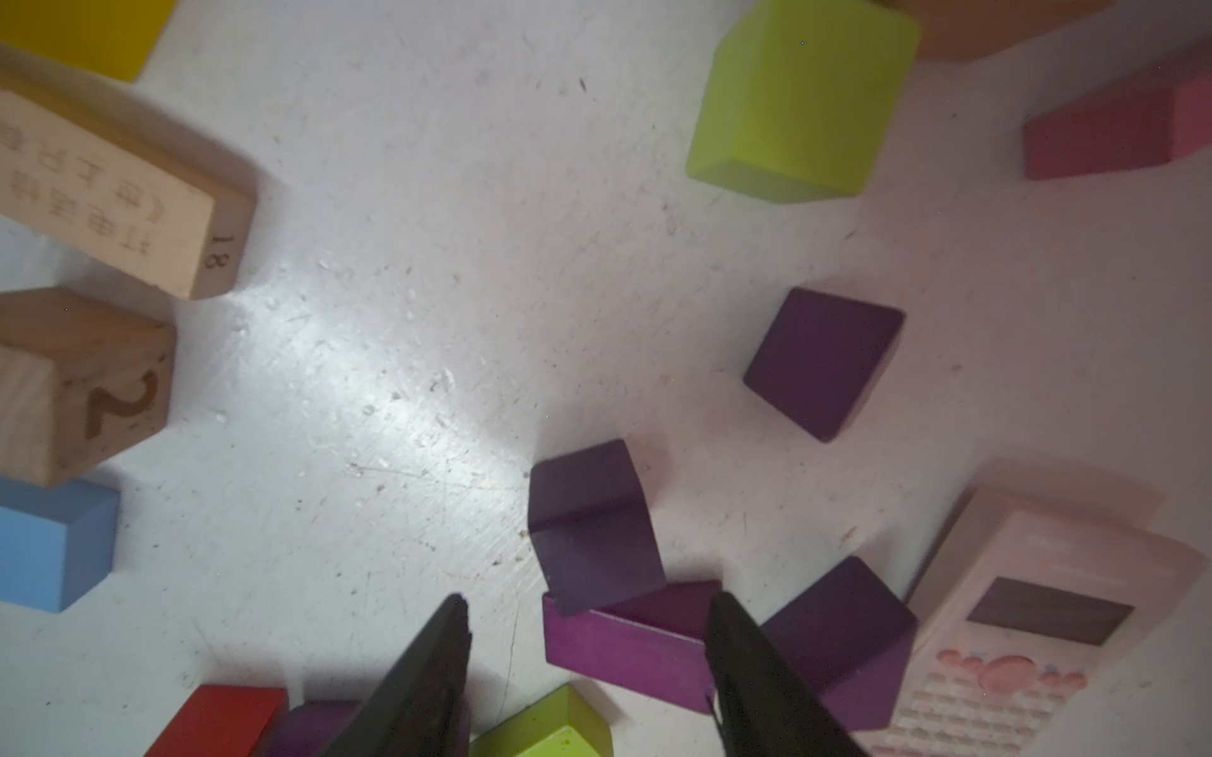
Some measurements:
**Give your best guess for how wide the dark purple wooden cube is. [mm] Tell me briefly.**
About 30mm across.

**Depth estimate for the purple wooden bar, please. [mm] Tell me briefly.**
141mm.

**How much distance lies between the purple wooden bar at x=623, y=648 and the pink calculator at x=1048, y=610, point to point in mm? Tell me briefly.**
Around 150mm, point to point.

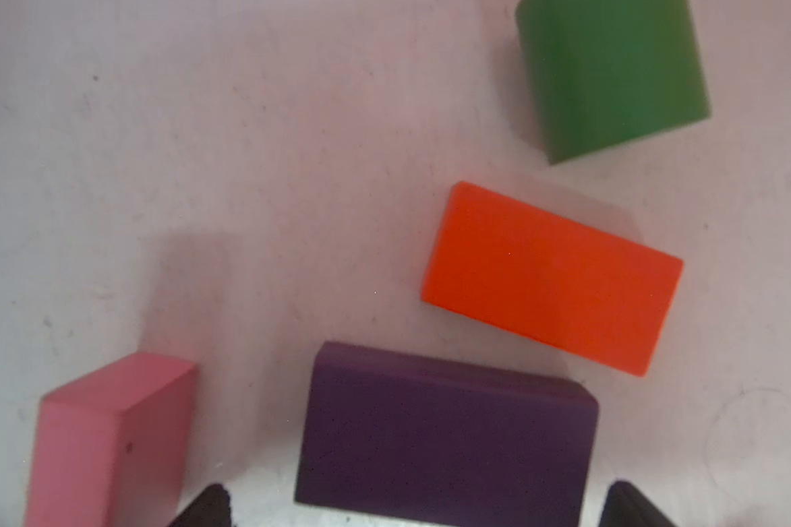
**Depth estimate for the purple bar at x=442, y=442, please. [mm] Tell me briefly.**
98mm.

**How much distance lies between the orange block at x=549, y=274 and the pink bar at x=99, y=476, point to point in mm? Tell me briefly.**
Around 91mm, point to point.

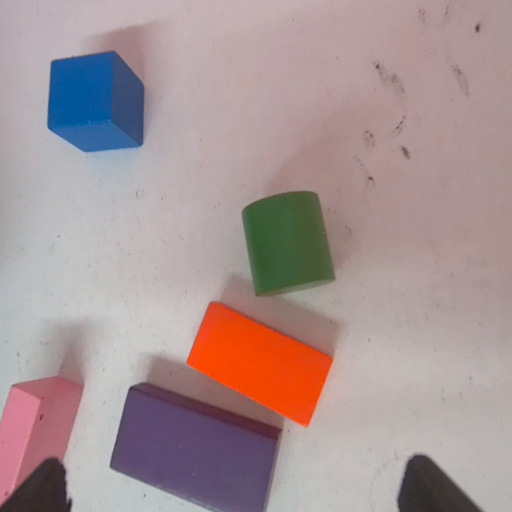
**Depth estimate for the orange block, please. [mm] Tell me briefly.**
166mm.

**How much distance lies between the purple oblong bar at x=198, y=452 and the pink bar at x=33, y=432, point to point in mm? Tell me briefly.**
Around 64mm, point to point.

